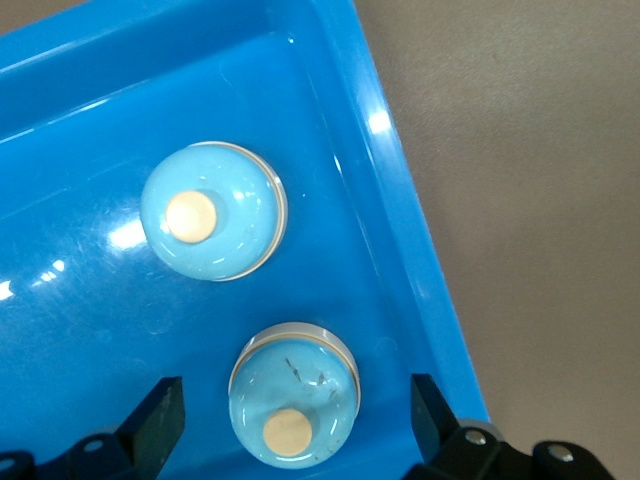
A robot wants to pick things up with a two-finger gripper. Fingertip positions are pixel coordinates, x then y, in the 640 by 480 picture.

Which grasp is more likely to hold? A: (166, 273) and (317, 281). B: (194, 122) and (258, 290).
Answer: B

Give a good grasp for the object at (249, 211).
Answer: [[202, 115], [237, 299]]

